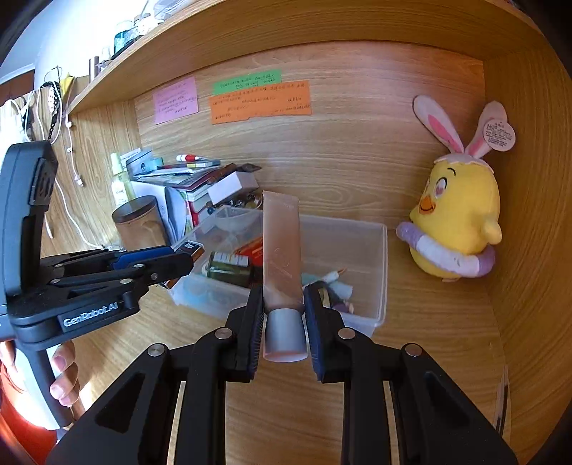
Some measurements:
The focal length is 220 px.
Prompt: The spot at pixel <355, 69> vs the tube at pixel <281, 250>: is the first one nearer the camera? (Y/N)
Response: N

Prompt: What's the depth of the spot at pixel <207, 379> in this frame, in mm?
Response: 53

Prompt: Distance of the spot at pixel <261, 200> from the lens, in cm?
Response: 41.2

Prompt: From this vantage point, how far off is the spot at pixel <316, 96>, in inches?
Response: 12.4

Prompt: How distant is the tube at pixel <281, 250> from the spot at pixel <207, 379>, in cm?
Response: 10.0

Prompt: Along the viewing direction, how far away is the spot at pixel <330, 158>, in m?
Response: 0.369

